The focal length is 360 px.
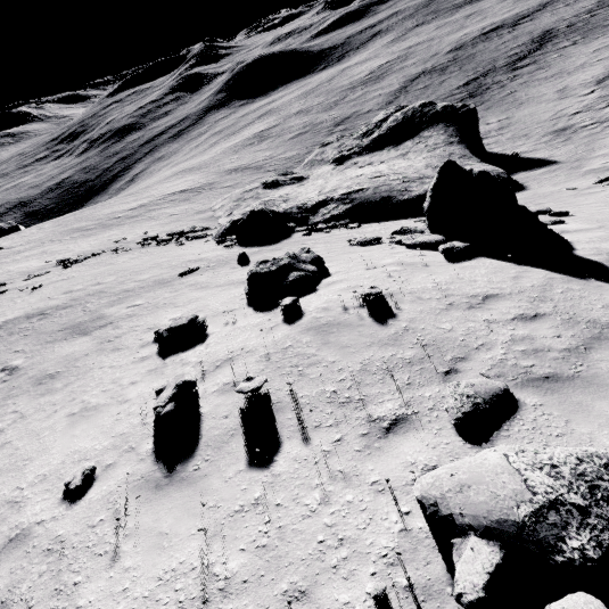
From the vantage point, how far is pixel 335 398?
19.5 feet

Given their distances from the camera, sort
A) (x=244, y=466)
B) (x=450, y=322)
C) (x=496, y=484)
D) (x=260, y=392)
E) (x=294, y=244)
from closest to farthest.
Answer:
(x=496, y=484) → (x=244, y=466) → (x=260, y=392) → (x=450, y=322) → (x=294, y=244)

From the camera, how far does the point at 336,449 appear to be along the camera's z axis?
4941 mm

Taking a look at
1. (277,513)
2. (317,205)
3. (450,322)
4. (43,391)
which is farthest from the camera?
(317,205)

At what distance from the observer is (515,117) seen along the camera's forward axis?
4024cm

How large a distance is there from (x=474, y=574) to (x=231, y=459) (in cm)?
357

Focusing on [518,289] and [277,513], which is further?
[518,289]

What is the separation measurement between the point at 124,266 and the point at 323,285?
55.8 ft

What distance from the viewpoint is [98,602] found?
3823mm

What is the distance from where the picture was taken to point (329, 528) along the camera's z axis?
3.81 meters

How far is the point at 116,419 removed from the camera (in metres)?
7.41

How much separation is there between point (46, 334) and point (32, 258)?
24.2 meters

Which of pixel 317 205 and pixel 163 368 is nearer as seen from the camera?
pixel 163 368

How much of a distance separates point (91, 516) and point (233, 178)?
5095cm

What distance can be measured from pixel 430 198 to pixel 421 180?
44.3ft

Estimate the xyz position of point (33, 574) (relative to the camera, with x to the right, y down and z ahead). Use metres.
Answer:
(-3.49, 3.48, 4.60)

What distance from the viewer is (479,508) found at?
3223 mm

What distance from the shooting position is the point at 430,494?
347 cm

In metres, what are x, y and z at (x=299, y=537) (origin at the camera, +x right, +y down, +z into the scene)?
(-0.05, 2.53, 3.82)

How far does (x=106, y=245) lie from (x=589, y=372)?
35434 millimetres

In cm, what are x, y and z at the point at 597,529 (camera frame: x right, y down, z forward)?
(252, 194, 298)

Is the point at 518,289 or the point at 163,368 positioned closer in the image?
the point at 518,289

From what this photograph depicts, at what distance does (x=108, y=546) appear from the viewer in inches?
178
